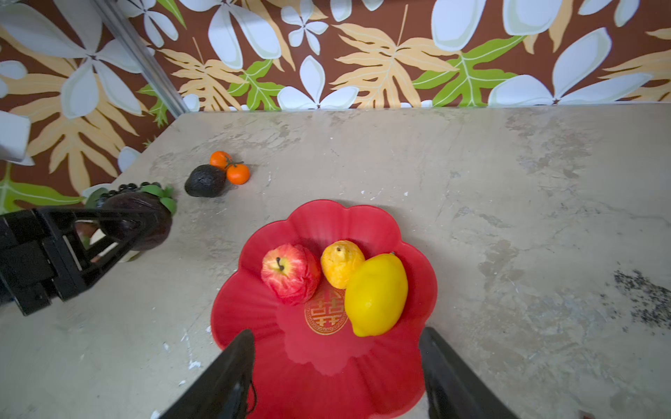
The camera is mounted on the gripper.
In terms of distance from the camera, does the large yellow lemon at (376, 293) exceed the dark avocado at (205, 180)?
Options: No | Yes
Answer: No
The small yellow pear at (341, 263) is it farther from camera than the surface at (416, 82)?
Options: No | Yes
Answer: No
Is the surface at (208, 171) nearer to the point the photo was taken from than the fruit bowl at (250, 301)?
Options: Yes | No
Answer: No
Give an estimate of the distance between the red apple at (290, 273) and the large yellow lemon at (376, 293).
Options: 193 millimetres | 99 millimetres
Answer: 99 millimetres
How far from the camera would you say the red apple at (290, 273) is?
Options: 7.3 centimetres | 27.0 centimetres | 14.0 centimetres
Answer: 27.0 centimetres
